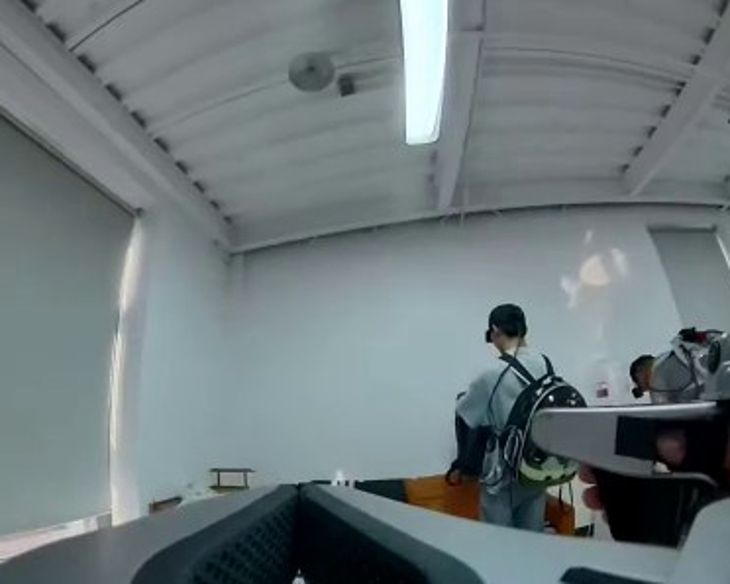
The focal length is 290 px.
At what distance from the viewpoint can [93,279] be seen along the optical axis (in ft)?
4.948

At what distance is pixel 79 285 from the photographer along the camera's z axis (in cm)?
138.3

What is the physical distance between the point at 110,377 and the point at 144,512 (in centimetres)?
96.3

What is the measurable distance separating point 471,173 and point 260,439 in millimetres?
3410

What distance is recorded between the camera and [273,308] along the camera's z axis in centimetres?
305.6

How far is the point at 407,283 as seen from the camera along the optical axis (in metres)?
3.094

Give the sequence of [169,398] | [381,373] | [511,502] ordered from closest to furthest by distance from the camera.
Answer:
[511,502]
[169,398]
[381,373]

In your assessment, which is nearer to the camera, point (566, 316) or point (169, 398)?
point (169, 398)

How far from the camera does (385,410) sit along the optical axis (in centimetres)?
262.5

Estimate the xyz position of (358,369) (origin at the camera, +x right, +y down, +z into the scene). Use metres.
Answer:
(-0.053, 0.737, 2.780)

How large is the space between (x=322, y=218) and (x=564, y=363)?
2851mm

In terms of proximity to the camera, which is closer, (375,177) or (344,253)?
(375,177)

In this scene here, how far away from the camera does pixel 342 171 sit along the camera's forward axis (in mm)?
2766

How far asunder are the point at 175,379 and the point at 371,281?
208.7 centimetres

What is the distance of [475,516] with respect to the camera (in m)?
1.928

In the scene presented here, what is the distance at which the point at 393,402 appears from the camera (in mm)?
2649

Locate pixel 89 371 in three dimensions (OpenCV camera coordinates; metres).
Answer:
(-1.726, 0.451, 1.327)

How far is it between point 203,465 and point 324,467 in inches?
43.90

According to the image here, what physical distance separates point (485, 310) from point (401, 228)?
1235 millimetres

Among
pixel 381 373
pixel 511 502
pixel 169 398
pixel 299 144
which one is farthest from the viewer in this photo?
pixel 381 373

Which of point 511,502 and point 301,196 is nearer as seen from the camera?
point 511,502

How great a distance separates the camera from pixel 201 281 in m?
2.556

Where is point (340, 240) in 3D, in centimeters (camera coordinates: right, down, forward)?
(-26.3, -58.2, 332.8)
